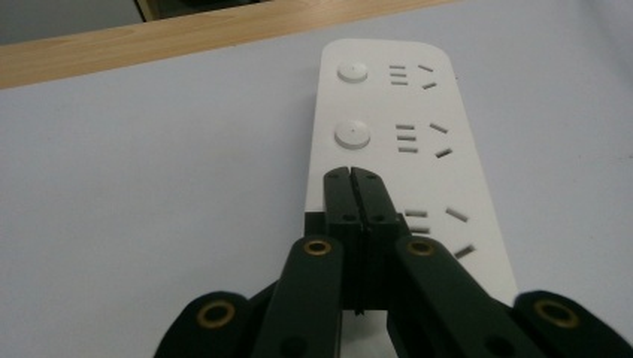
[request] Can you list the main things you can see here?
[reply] Black gripper, white power strip, pale tabletop, wooden edge
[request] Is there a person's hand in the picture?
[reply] No, there isn't.
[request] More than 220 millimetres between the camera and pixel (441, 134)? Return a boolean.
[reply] False
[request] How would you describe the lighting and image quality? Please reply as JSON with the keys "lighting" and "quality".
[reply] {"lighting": "dim and soft", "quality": "slightly grainy but the main objects are clear"}
